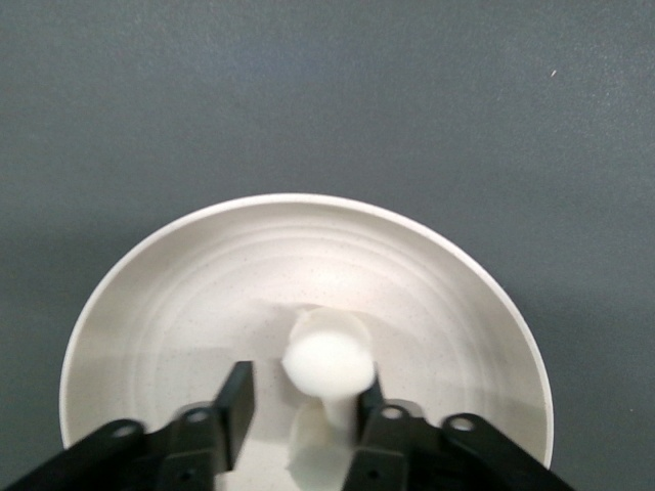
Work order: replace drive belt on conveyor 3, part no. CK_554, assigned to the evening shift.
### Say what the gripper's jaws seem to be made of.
They seem to be made of black plastic or dark-coated metal, with screws in them.

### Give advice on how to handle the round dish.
Hold it by the rim and keep it level so that nothing slides off.

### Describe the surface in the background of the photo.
A plain, dark grey surface

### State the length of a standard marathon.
A standard marathon is 42.195 kilometres long, or about 26.2 miles.

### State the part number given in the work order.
CK_554

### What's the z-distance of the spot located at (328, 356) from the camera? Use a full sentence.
The z-distance from the camera to the spot located at (328, 356) is 13.2 centimetres.

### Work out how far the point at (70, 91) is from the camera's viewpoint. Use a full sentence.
Seen from the camera, the point at (70, 91) lies at a depth of 16.4 centimetres.

